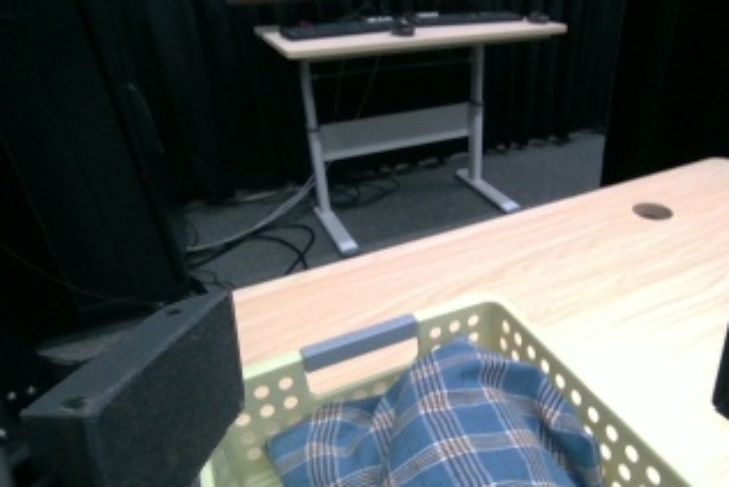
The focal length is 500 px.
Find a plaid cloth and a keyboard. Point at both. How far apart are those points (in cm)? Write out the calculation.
Plaid cloth: pixel (448, 465), depth ≈ 24.5 cm
Keyboard: pixel (354, 26), depth ≈ 173.4 cm
Offset across the image ≈ 99.9 cm
Depth offset = 173.4 - 24.5 = 148.9 cm
Straight-line distance = √(offset across the image² + depth offset²) = √(99.9² + 148.9²) = 179.3 cm
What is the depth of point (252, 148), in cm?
226.3
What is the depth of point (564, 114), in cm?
282.9
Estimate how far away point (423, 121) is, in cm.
222.1
